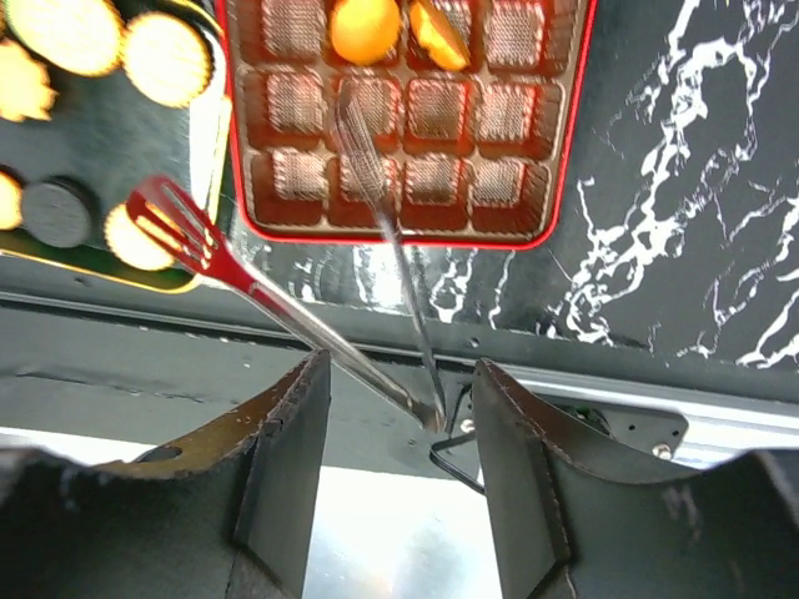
Centering the tool tip on the tray @ column 472, row 142 calls for a sideways translation of 4.5 centimetres to the right.
The left-right offset of the orange flower-shaped cookie @ column 26, row 94 with respect to the end effector is 21.9 centimetres to the left.
The estimated depth of the tray @ column 472, row 142 from the camera is 30.8 centimetres.
In the gripper's forward direction, the gap from the tips to the orange flower-shaped cookie @ column 26, row 94 measures 19.7 centimetres.
